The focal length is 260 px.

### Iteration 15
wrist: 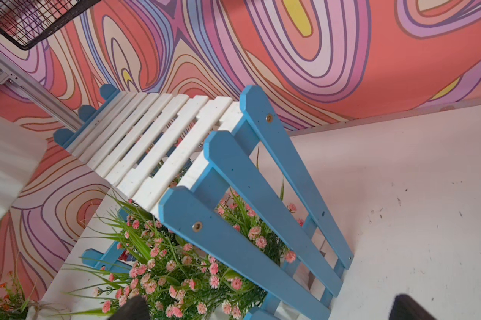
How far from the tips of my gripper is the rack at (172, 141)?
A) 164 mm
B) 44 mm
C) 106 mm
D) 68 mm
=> A) 164 mm

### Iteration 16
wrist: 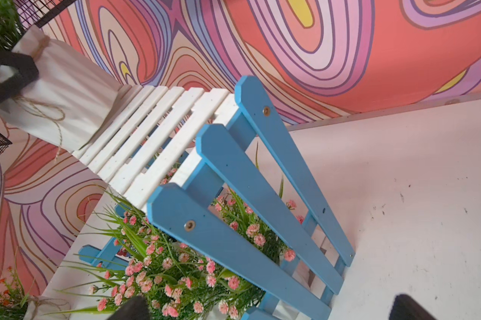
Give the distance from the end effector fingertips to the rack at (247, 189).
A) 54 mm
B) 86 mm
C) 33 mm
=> B) 86 mm
